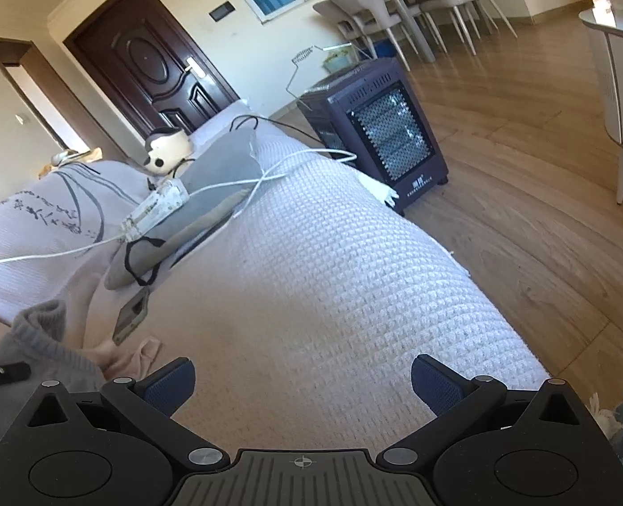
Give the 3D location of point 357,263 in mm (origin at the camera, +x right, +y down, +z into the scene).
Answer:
(38, 9, 276)

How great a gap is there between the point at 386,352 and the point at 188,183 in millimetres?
477

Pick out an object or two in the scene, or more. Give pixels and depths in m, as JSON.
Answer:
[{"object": "white power strip", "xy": [157, 206], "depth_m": 0.544}, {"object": "grey cushion", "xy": [219, 172], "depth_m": 0.542}, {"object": "wooden floor", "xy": [526, 172], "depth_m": 0.787}, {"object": "dark heater", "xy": [375, 132], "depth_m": 0.812}, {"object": "pale textured sofa cover", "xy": [326, 283], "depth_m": 0.270}]

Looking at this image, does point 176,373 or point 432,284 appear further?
point 432,284

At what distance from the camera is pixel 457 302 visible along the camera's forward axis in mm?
227

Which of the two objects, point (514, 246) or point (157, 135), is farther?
point (157, 135)

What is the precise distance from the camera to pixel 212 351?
28.9cm

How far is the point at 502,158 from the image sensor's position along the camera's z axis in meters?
0.886

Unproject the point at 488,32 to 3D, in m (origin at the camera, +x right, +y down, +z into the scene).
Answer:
(1.400, -1.797, 1.945)

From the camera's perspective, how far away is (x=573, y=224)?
0.587 metres

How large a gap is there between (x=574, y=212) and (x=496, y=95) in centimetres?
87.1

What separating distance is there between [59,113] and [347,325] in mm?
2672

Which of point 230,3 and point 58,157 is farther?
point 230,3

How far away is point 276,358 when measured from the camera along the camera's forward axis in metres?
0.245

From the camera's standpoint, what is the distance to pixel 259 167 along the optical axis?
519 millimetres

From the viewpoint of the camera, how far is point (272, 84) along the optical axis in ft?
10.012

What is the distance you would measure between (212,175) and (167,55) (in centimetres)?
315.3

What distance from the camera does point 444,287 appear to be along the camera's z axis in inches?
9.56
